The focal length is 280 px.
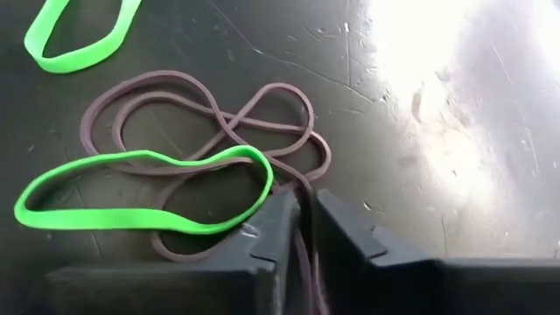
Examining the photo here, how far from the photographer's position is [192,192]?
0.092m

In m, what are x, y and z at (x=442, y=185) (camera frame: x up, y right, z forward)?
(-0.010, 0.059, 0.104)

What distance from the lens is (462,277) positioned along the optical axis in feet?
0.117

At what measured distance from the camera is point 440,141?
10.9 cm

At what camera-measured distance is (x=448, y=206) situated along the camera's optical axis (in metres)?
0.103

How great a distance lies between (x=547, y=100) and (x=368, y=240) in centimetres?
12.8

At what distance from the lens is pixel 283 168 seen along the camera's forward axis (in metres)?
0.097

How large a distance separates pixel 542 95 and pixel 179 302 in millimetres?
169

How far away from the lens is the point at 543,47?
139 mm

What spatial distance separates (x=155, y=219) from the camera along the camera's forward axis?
83mm

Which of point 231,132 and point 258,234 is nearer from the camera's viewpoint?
point 258,234

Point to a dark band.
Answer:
(210, 131)

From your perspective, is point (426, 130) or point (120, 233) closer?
point (120, 233)

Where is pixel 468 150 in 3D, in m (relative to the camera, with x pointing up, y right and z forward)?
(0.003, 0.074, 0.111)

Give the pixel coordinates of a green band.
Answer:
[140,189]

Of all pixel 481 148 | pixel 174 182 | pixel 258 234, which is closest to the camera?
pixel 258 234

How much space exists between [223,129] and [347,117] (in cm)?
4.4

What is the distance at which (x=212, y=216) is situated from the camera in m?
0.091

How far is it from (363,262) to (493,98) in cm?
10.7
